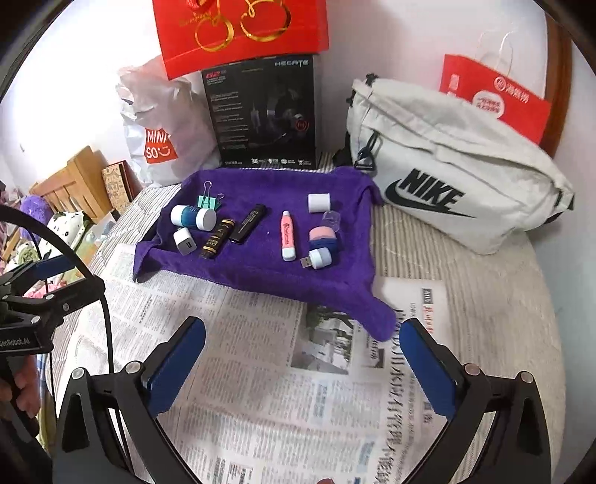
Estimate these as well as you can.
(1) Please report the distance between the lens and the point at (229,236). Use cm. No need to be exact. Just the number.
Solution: 33
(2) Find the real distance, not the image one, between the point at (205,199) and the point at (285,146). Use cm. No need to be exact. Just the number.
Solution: 18
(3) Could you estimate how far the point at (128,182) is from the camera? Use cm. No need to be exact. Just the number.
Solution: 65
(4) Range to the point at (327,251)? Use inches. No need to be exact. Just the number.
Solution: 11
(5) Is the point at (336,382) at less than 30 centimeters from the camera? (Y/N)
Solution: Y
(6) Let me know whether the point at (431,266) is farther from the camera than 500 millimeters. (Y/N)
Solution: N
